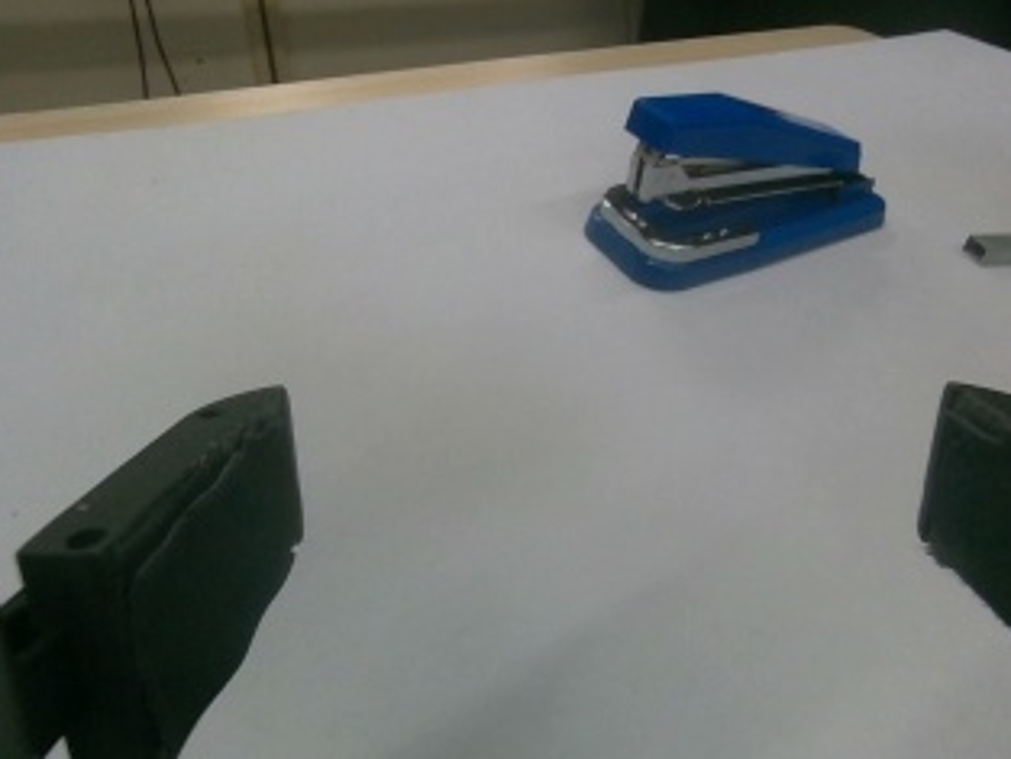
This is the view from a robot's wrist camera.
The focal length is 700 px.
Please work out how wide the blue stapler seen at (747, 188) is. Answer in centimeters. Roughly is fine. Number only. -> 7
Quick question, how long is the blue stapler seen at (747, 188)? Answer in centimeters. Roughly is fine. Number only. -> 11
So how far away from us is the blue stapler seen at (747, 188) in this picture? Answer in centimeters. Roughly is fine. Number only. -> 28
